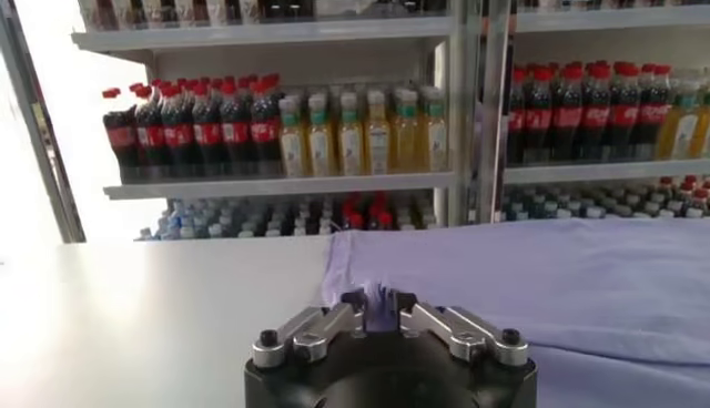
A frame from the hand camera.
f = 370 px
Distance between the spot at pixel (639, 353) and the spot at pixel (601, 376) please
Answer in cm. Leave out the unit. 3.8
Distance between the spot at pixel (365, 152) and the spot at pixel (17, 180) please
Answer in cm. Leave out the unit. 170.6
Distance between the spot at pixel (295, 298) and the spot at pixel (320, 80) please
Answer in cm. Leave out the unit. 102.0
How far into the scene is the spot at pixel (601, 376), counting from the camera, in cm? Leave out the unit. 20.9
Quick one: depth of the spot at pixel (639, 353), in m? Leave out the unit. 0.224
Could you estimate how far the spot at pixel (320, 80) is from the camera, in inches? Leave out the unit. 46.7
